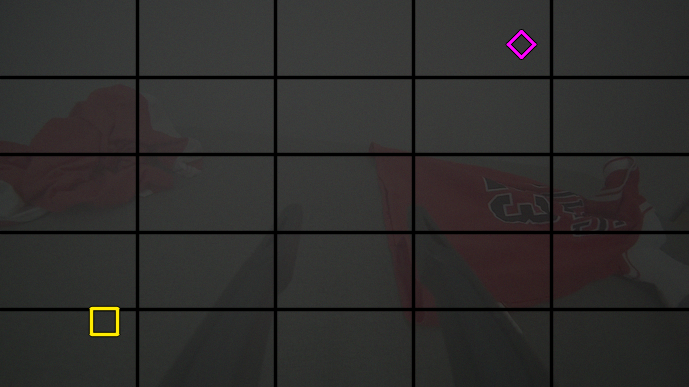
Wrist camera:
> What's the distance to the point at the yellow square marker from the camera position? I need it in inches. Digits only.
6.6
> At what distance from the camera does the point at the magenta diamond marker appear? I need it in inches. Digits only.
23.2
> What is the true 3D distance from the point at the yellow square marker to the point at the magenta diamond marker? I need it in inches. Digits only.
33.7
